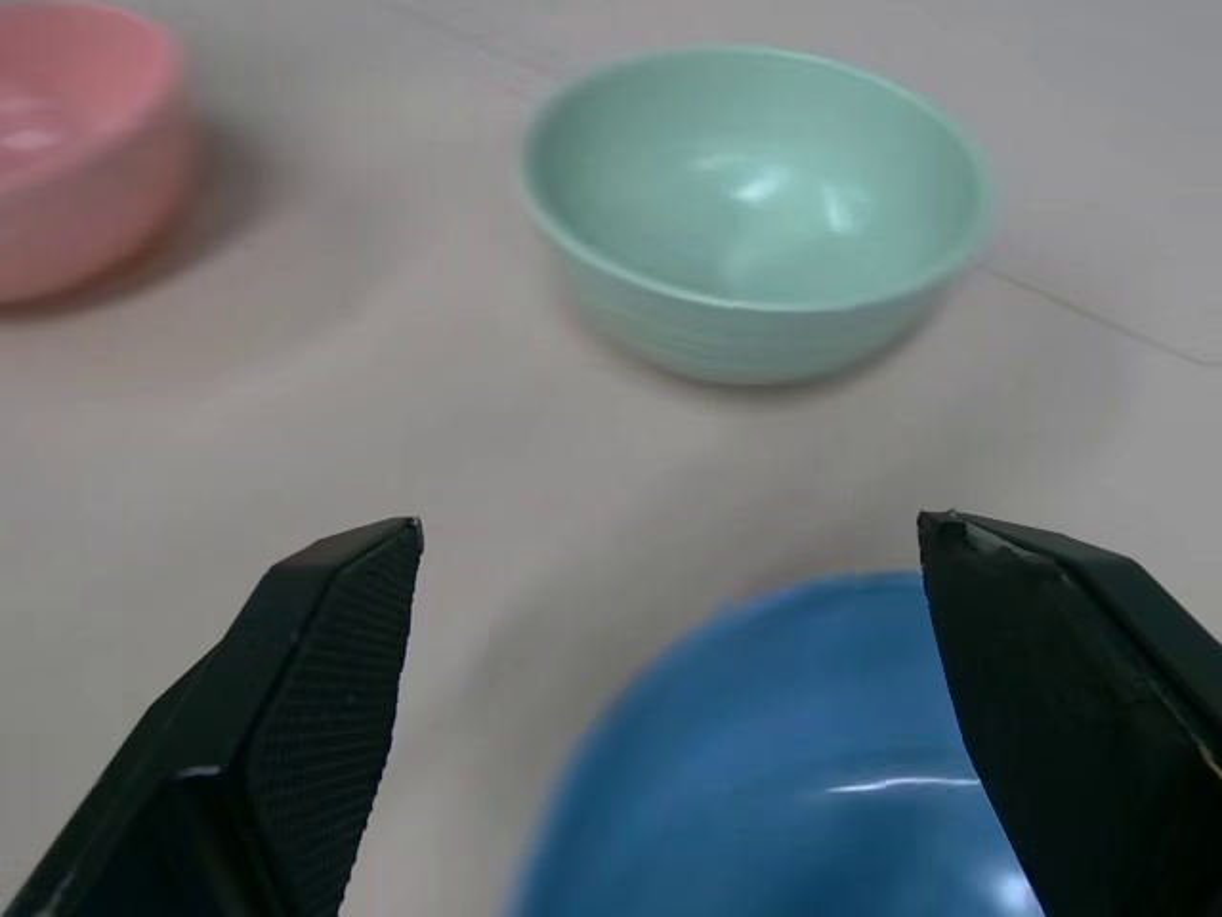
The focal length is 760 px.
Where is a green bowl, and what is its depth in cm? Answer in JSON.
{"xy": [757, 211], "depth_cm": 24.9}
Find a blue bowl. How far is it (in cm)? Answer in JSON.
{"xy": [778, 772], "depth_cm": 14.1}
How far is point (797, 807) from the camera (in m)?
0.14
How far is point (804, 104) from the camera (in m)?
0.24
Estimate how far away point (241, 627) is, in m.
0.07
